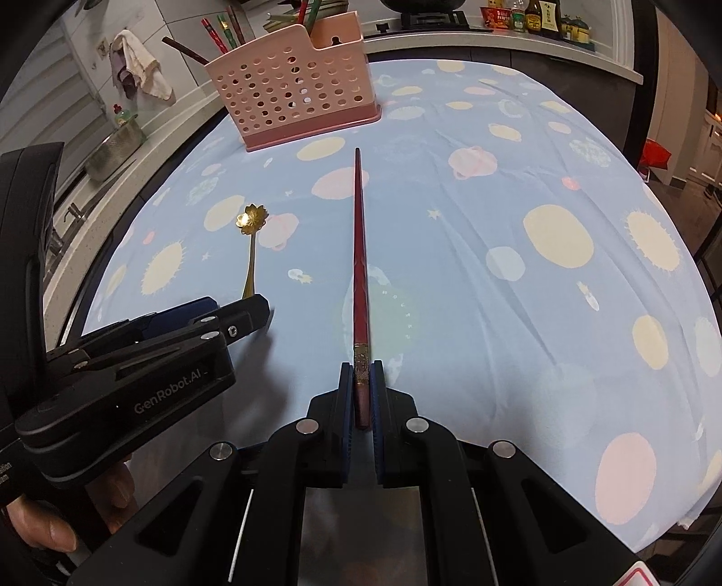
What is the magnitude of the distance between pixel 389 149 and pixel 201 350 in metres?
0.231

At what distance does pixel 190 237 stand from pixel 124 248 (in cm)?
16.7

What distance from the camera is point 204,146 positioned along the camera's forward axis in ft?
1.330

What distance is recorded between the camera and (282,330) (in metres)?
0.155

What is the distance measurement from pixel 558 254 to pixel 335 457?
16.2 centimetres

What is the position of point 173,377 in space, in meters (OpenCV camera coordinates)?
(-0.058, 0.023, 0.069)

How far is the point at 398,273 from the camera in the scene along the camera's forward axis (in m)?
0.157

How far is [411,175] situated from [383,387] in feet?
0.556

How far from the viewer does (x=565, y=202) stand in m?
0.157

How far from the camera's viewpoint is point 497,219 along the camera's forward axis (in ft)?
0.530

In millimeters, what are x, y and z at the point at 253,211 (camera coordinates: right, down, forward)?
(-89, -75, 208)

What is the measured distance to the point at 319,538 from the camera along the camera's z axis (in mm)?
92

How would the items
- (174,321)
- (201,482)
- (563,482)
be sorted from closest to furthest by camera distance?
(201,482)
(563,482)
(174,321)

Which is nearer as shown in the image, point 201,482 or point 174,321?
point 201,482

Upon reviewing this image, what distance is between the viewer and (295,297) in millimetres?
165

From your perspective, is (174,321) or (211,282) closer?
(174,321)

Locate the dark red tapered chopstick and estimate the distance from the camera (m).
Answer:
(360, 271), 0.159 m

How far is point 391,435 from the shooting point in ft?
0.239
